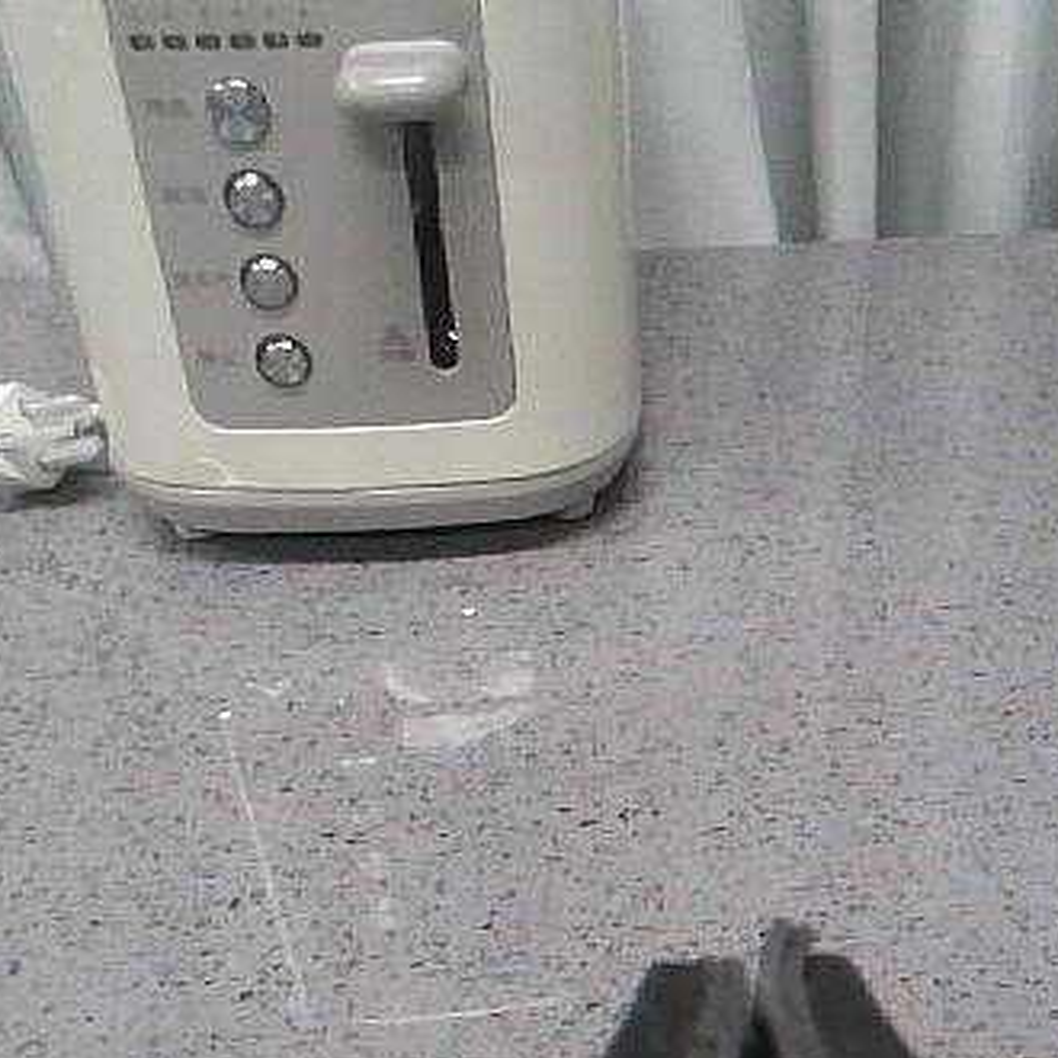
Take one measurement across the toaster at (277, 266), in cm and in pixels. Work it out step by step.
Actual size ~ 14.3 cm
Edges: (62, 266), (629, 266)
Size in pixels = 629 - 62 = 567 px
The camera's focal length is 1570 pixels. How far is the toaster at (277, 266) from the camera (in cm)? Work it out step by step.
Distance from the camera = focal length * actual size / size in pixels = 1570 * 14.3 / 567 = 39.6 cm
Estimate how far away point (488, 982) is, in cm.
31.1
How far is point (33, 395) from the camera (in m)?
0.473
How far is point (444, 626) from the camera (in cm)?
41.8
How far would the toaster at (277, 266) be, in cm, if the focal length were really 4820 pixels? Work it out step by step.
Distance from the camera = focal length * actual size / size in pixels = 4820 * 14.3 / 567 = 121.6 cm
